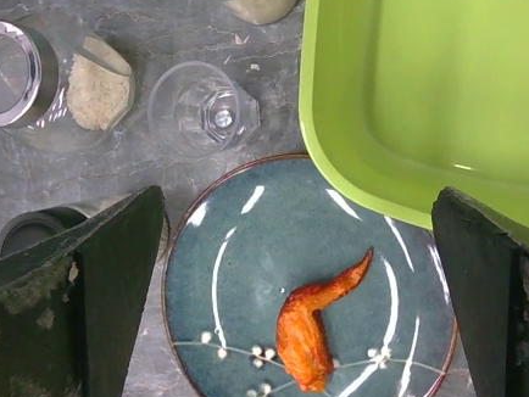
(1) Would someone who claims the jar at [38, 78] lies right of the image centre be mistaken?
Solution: yes
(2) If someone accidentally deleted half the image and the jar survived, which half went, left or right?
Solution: right
